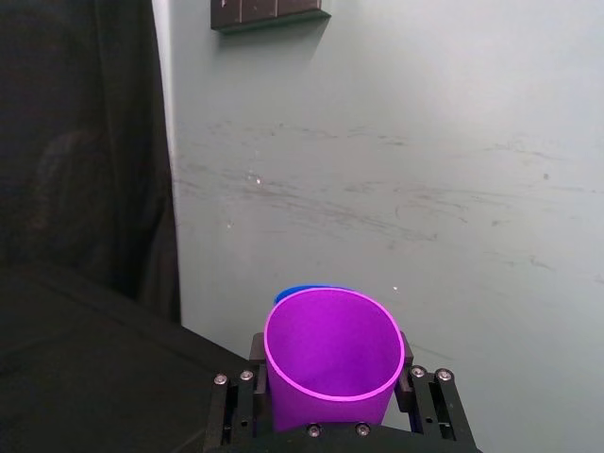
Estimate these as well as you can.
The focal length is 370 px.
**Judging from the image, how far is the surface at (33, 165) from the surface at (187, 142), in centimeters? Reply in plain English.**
Around 31.9cm, point to point.

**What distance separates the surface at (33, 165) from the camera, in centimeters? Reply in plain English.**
Roughly 71.5cm from the viewpoint.

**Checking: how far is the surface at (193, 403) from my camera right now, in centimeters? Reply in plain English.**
38.5cm.

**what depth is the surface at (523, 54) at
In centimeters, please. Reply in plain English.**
46.9cm or so.

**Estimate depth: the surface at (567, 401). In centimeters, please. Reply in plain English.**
Close to 50.1cm.

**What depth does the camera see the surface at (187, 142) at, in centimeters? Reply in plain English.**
It's roughly 90.3cm from the lens.

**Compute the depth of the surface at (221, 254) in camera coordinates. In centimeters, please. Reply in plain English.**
That's 89.0cm.

